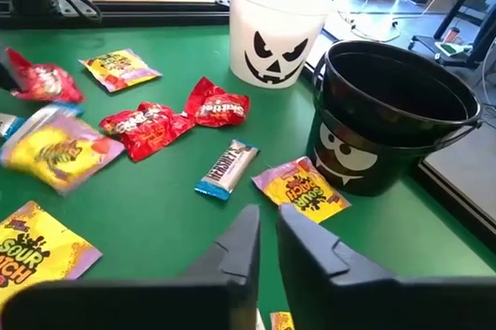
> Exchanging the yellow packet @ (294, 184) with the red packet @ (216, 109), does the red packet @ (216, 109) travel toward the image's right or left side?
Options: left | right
right
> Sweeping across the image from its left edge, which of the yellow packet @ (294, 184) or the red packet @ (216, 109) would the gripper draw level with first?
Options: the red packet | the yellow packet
the red packet
